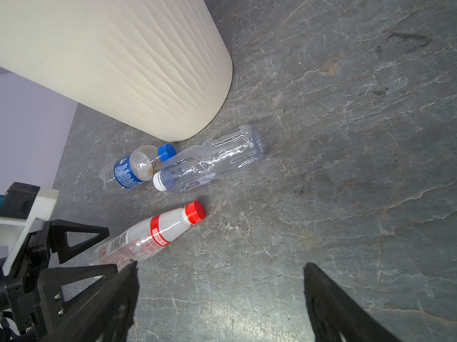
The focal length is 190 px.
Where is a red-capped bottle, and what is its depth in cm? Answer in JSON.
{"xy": [147, 236], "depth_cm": 28.6}
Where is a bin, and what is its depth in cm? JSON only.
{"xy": [121, 59], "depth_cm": 20.5}
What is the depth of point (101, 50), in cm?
19.1
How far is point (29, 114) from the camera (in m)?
0.621
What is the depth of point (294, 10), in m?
0.324
